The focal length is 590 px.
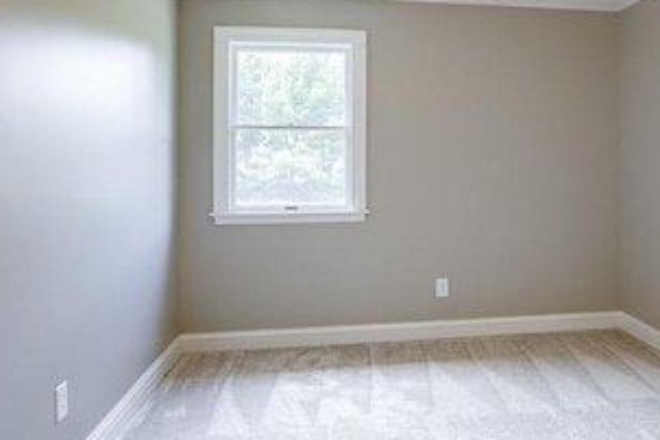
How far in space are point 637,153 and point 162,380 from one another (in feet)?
11.4

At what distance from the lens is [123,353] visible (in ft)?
10.7

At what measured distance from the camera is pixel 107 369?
120 inches

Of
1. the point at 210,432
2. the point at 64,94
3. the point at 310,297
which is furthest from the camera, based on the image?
the point at 310,297

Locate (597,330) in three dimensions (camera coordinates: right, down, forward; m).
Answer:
(2.04, 0.84, 4.25)

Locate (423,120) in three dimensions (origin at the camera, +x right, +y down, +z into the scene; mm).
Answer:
(701, -724, 4220)

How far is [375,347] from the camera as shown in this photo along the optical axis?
4.23 meters

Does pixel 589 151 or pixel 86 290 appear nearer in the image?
pixel 86 290

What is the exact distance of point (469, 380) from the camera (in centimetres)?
350

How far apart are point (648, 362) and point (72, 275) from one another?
10.5 ft

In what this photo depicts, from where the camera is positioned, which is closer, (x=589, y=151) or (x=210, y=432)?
(x=210, y=432)

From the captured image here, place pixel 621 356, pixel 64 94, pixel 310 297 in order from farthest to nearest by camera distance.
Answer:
pixel 310 297, pixel 621 356, pixel 64 94

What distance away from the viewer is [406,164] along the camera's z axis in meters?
4.25

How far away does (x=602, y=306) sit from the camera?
14.1 ft

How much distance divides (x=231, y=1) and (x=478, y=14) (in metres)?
1.73

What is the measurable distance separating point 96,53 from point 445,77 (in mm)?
2320

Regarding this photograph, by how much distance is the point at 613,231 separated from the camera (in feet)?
14.0

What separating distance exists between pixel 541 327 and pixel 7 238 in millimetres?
3469

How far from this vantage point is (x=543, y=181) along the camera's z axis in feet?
13.9

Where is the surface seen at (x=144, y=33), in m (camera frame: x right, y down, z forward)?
(-0.97, -1.04, 3.48)

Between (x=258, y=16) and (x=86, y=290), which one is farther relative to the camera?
(x=258, y=16)

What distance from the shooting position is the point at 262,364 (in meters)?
4.02

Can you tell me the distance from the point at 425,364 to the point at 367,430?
951 millimetres
